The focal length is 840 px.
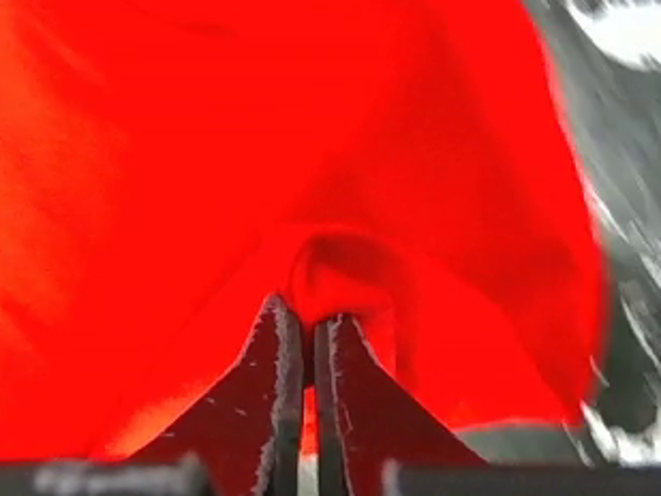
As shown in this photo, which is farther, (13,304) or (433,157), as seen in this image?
(13,304)

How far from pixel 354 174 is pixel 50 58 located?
11.1cm

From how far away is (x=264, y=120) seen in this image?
28.3 centimetres

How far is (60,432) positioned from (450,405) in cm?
15.6

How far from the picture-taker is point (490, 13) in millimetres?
263

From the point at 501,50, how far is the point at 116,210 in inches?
5.69

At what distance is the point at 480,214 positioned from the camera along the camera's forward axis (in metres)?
0.284

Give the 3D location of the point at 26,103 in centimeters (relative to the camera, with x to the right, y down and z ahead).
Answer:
(-10.6, -5.1, 28.9)

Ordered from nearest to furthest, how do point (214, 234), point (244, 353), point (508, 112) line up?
1. point (244, 353)
2. point (508, 112)
3. point (214, 234)

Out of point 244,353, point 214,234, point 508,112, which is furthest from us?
point 214,234

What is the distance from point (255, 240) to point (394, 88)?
7.1 cm

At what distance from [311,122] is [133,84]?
6.2cm

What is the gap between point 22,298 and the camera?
314 mm

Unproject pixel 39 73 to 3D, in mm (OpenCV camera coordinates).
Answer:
(-101, -60, 285)

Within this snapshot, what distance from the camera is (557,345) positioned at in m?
0.287

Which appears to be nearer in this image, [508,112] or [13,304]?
[508,112]

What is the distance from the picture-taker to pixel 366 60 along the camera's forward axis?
0.273m

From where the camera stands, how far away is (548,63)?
26.6 cm

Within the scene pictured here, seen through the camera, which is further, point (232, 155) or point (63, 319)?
point (63, 319)

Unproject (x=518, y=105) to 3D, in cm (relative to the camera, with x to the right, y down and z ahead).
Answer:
(6.2, -4.7, 27.3)

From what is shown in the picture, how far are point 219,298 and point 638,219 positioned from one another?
0.478 feet

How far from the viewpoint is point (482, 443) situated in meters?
0.311

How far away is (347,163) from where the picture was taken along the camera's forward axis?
0.285 metres
